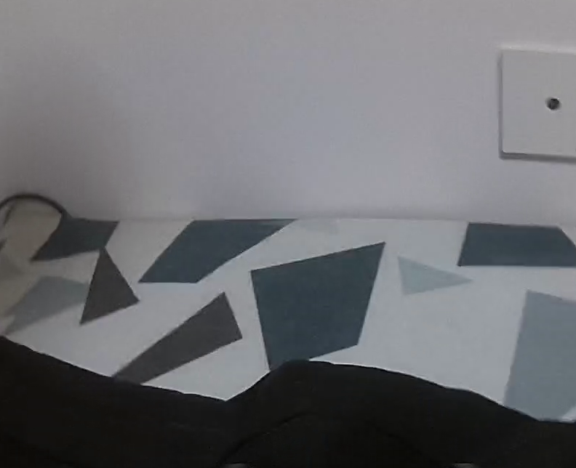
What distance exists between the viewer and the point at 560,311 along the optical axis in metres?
0.360

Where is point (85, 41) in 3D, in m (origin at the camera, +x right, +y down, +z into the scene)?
(-0.184, -0.179, 0.445)

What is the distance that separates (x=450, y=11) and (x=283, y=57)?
13.7 cm

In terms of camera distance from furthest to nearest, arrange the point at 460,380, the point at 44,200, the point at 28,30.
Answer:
the point at 44,200
the point at 28,30
the point at 460,380

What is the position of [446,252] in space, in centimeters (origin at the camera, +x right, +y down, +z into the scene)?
(13.8, 1.4, 45.8)

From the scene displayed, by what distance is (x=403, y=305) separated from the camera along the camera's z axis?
0.398 metres

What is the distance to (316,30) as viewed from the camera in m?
0.414

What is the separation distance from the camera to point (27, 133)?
50.4 centimetres

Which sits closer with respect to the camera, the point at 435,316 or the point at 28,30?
the point at 435,316

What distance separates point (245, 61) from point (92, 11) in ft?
0.490

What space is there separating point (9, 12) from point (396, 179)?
40.0cm

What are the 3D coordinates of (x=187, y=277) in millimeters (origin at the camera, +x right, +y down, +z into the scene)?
(-93, 38, 491)

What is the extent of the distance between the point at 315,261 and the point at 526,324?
0.193m

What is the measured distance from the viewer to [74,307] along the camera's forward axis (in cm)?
48.6

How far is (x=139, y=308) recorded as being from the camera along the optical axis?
461mm

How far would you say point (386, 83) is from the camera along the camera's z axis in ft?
1.383

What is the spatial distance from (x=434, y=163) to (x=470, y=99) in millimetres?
63

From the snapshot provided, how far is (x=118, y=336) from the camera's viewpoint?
0.428 m

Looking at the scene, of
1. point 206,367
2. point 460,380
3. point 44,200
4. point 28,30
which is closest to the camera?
point 460,380

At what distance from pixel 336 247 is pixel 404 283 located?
0.285 ft

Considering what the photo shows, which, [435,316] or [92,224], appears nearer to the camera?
[435,316]

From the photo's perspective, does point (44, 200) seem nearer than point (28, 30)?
No

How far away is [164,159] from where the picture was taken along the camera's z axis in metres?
0.499
